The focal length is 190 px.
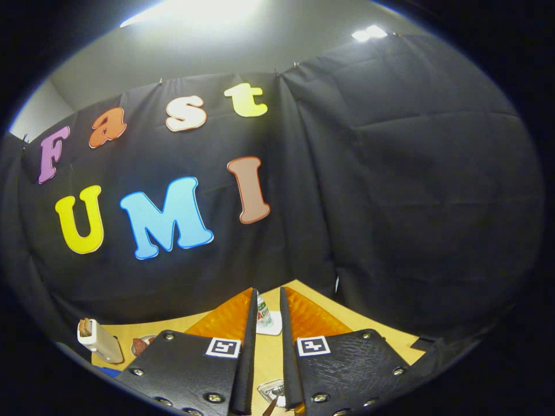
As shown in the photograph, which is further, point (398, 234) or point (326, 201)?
point (326, 201)

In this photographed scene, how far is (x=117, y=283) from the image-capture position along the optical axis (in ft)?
1.756

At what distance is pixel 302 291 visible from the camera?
2.778 feet

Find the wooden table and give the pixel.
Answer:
(393, 341)

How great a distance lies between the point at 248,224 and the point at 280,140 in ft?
1.704

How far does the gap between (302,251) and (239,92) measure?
1034mm

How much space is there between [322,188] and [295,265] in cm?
50.5

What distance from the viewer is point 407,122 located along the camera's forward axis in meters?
0.518

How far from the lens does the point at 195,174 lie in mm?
719

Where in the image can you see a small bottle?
(263,312)

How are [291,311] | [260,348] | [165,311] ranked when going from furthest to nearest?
[165,311] → [260,348] → [291,311]

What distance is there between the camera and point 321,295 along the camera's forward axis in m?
0.774

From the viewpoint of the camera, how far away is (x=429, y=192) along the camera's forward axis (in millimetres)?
528

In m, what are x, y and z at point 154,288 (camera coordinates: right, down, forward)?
(-0.529, 0.392, 0.622)

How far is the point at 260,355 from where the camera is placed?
0.427 metres

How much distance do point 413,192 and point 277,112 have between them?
2.629ft

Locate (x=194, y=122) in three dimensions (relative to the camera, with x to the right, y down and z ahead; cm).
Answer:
(-36.3, -44.3, 70.5)

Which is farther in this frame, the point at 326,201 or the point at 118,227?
the point at 326,201

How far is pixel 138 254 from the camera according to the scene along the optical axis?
23.52 inches
